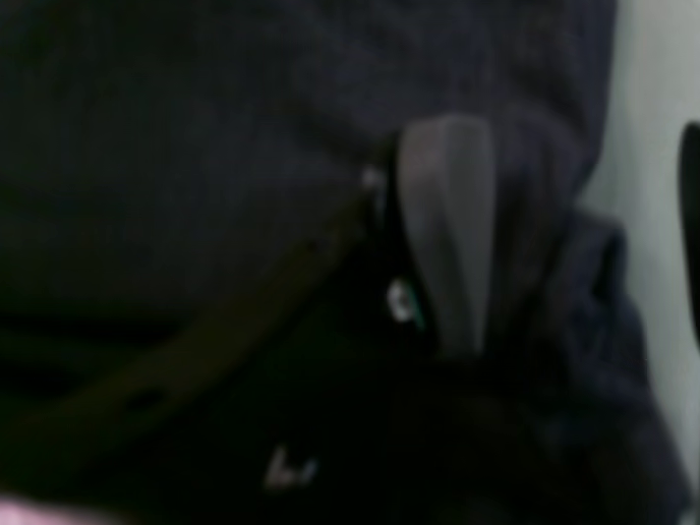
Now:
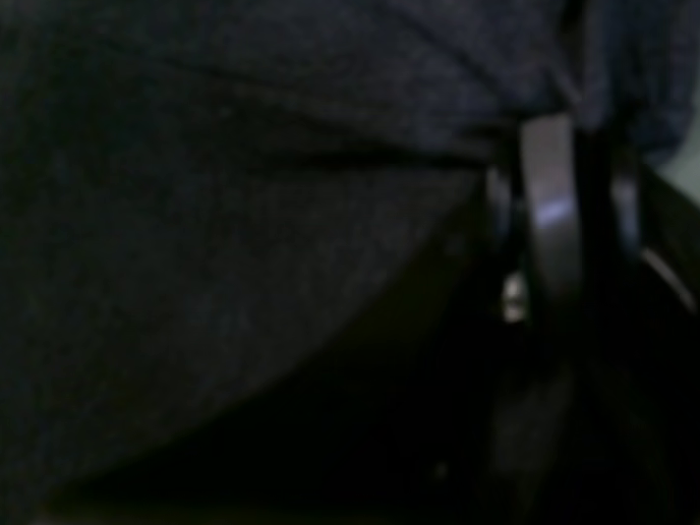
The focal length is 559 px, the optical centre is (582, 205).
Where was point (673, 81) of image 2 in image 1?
out of view
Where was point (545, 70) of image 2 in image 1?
out of view
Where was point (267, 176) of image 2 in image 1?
[277, 29]
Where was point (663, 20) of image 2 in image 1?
out of view
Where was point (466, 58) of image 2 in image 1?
out of view
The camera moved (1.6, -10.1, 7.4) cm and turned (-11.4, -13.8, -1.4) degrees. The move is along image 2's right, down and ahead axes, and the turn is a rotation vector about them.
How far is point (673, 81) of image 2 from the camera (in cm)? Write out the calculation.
Match in image 1: out of view, so can't triangulate
Depth ≈ 10.4 cm
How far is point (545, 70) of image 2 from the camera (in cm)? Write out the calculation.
Match in image 1: out of view, so can't triangulate
Depth ≈ 11.4 cm
